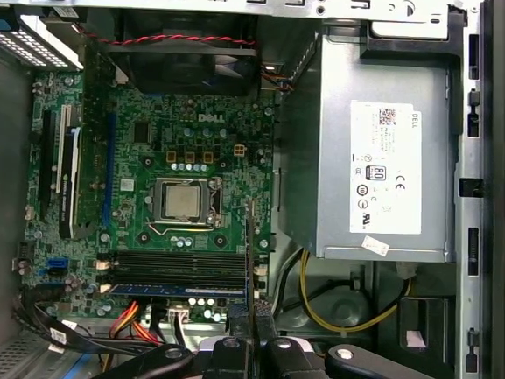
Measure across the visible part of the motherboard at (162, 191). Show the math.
Physical size ≈ 24.1 cm
Edge pixels: (29, 180), (271, 200)
Apparent size = √((271 − 29)² + (200 − 180)²) = 243 px
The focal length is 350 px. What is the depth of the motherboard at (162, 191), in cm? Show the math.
Distance from the camera = focal length × physical size ÷ apparent size = 350 × 24.1 ÷ 243 = 34.7 cm
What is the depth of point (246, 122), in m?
0.348
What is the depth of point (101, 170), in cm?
31.7
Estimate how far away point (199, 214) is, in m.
0.338
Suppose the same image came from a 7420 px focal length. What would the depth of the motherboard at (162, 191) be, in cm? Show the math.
Distance from the camera = focal length × physical size ÷ apparent size = 7420 × 24.1 ÷ 243 = 735.9 cm
